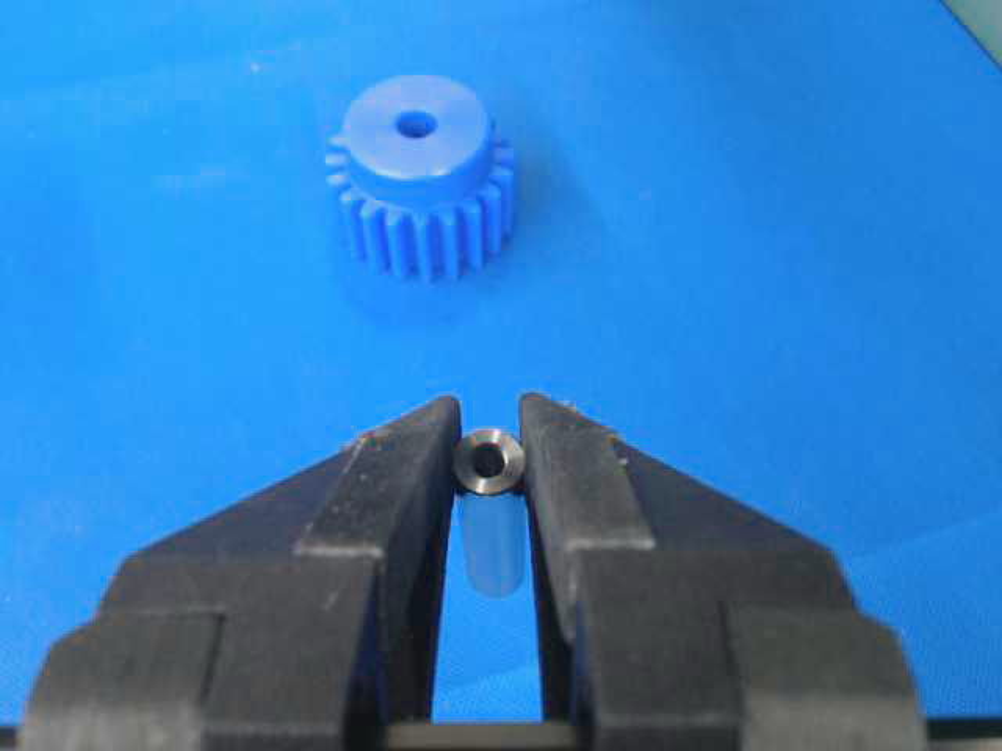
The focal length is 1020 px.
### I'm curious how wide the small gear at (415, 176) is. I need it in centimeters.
6.1

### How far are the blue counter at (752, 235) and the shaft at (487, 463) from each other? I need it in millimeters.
232

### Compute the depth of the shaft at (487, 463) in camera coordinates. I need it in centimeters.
15.5

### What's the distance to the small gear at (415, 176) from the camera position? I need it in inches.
12.3

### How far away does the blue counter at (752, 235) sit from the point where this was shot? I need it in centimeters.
35.8

